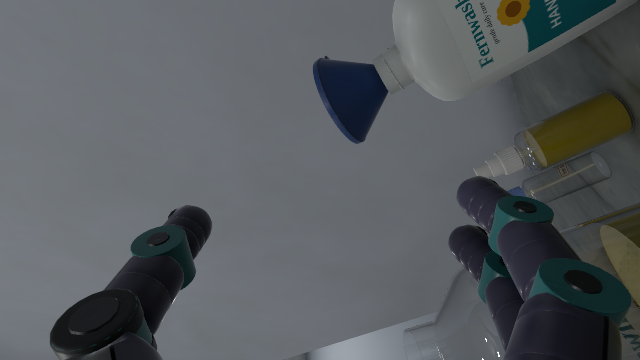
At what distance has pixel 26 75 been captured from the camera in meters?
0.44

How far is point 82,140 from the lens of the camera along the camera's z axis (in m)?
0.52

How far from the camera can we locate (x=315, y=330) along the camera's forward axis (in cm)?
106.4

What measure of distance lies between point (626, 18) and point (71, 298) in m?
1.13

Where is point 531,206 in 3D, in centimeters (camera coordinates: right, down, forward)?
(5.7, 0.7, 8.9)

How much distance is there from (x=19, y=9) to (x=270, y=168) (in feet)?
1.24

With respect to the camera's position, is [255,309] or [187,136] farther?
[255,309]

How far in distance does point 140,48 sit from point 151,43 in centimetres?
1.7

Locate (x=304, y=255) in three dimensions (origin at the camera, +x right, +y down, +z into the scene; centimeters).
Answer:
(-3.7, 17.8, 76.9)

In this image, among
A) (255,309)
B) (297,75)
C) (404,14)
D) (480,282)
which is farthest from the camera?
(255,309)

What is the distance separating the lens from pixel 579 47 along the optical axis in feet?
0.84

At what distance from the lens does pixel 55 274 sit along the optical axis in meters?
0.77

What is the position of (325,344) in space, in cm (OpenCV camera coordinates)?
(1.9, 57.9, 115.0)

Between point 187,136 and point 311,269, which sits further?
point 311,269

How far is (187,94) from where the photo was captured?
475 mm

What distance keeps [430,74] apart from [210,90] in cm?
36.6

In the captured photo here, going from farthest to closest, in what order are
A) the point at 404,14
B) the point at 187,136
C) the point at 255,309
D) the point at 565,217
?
the point at 255,309
the point at 565,217
the point at 187,136
the point at 404,14

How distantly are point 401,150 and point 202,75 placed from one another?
338mm

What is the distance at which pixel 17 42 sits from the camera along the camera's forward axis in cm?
41.4

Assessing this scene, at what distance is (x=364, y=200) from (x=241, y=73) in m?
0.34

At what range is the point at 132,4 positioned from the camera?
0.39 meters

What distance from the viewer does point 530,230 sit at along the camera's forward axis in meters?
0.08
